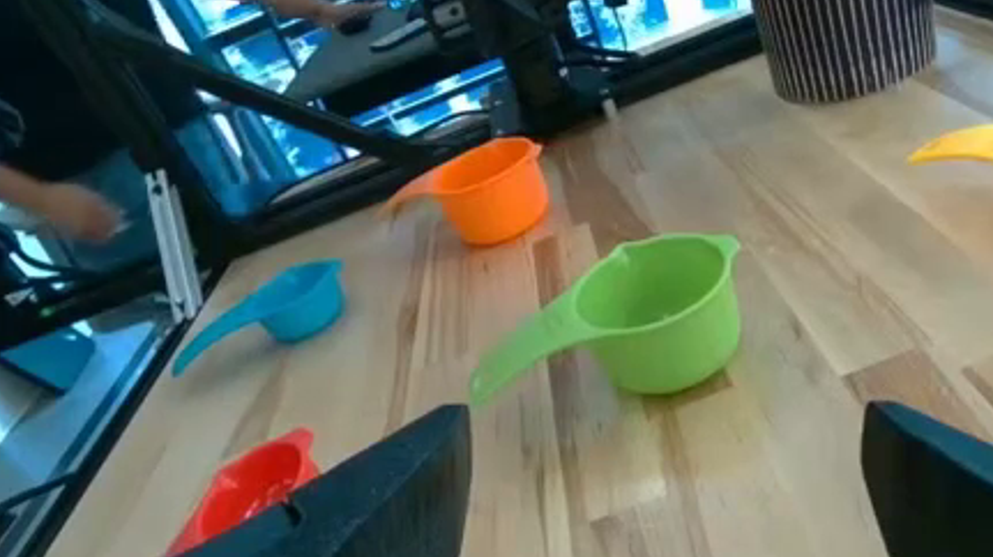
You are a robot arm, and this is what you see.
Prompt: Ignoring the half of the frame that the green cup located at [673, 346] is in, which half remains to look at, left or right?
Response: left

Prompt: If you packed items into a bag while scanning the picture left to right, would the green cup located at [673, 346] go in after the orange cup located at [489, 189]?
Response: yes

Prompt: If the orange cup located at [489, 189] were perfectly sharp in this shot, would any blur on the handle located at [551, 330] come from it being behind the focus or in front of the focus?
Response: in front of the focus

